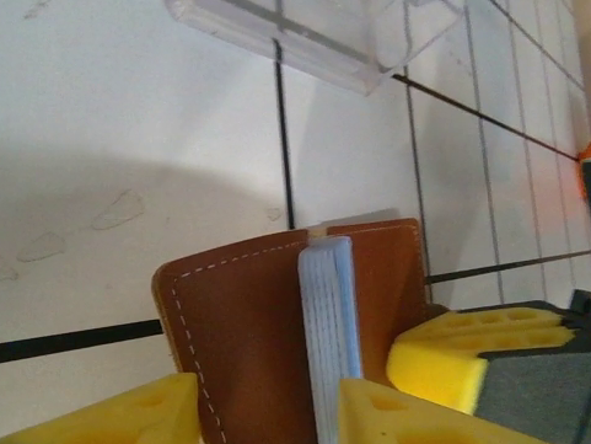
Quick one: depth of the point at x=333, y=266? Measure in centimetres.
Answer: 12.1 centimetres
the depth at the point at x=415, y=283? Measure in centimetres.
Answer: 21.5 centimetres
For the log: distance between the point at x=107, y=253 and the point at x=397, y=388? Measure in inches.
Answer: 4.8 inches
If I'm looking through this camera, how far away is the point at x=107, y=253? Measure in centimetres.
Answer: 11.3 centimetres
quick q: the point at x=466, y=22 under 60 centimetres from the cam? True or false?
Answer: true
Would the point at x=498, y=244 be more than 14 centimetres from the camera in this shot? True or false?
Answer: true
